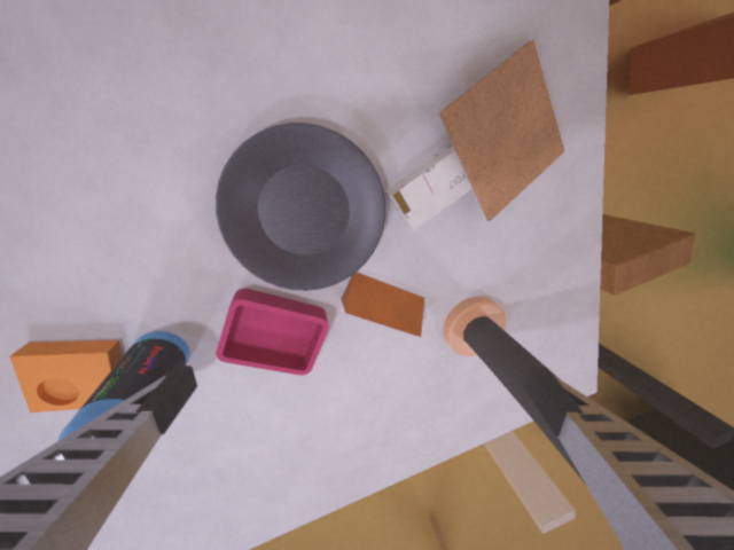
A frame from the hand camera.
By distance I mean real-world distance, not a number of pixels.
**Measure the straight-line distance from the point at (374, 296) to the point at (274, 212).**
About 15.0 centimetres.

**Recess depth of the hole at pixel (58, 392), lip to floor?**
About 0.9 centimetres.

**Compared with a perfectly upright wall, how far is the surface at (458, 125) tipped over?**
About 76°.

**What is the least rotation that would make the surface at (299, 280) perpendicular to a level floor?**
About 63°.

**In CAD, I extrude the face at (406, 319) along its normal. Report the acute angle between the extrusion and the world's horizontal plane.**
About 47°.

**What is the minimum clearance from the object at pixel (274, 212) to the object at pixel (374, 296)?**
About 1.5 centimetres.

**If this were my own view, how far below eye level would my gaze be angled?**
About 64°.

